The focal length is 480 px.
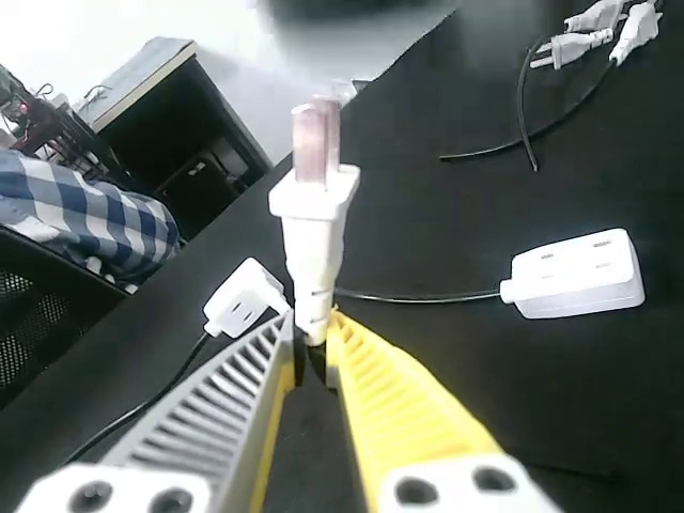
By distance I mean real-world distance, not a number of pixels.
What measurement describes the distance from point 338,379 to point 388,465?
33 mm

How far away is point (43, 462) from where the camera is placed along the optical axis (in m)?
0.339

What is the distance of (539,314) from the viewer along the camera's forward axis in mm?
221

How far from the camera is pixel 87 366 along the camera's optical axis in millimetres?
396

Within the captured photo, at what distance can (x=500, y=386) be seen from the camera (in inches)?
8.46

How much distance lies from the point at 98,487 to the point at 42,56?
1623 millimetres

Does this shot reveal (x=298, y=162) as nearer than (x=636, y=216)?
Yes

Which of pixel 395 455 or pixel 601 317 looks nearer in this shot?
pixel 395 455

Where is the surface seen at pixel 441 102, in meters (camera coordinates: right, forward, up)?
(0.095, 0.416, 0.126)

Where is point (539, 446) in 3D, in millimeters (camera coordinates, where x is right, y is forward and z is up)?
(81, 190, -76)

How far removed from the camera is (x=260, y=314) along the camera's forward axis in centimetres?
31.7

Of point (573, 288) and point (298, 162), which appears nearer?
point (298, 162)

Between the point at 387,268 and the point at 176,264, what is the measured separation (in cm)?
22.1

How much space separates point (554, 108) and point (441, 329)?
188 millimetres

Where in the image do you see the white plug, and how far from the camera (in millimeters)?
(313, 231), 106 millimeters

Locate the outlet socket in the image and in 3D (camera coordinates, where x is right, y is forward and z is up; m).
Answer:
(244, 304), at (-0.056, 0.312, -0.035)

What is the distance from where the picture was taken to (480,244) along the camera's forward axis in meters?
0.281

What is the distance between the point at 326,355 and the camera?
0.414 feet

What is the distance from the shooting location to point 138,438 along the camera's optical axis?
0.085 meters
